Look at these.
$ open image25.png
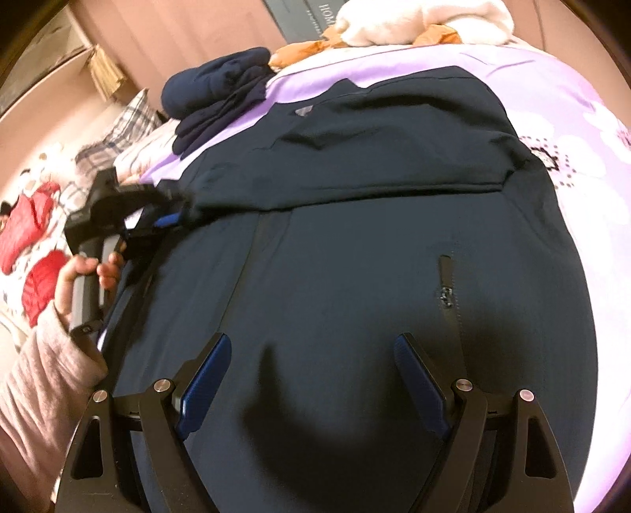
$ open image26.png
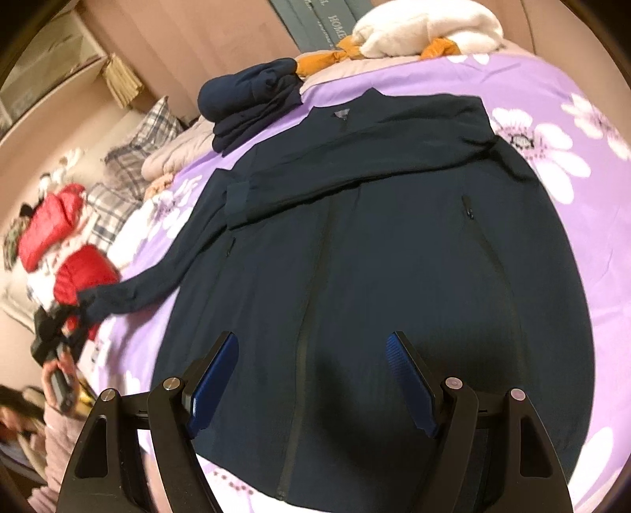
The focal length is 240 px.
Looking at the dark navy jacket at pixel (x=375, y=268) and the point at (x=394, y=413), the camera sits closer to the point at (x=394, y=413).
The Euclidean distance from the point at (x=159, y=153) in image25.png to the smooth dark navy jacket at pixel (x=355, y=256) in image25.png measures 0.757 m.
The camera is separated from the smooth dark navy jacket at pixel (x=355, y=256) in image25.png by 0.154 m.
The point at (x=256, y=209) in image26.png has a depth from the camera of 0.337 m.
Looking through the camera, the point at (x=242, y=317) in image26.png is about 0.250 m away.
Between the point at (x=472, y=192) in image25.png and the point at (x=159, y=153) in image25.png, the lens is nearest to the point at (x=472, y=192) in image25.png.
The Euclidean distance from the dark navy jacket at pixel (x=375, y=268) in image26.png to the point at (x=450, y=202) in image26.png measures 0.107 m.
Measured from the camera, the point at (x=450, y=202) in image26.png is 0.213 m away.
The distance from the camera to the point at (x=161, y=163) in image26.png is 0.751 m.
